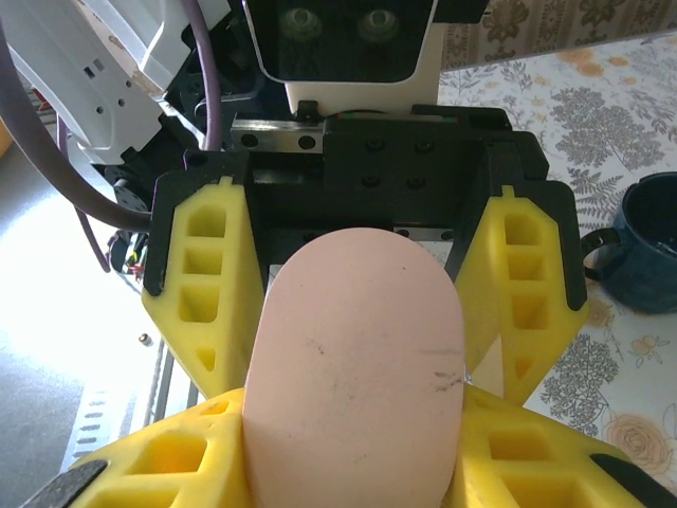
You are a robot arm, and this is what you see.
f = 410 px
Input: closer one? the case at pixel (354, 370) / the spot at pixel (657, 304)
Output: I'd say the case at pixel (354, 370).
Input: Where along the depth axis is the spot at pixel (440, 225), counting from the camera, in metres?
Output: That's 0.158 m.
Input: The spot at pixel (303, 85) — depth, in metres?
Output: About 0.136 m from the camera.
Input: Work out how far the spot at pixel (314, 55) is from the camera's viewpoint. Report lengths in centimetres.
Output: About 10.2 cm from the camera.
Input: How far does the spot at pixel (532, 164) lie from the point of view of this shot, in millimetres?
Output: It's 129 mm away.
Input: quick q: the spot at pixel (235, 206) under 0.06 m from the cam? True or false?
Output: false
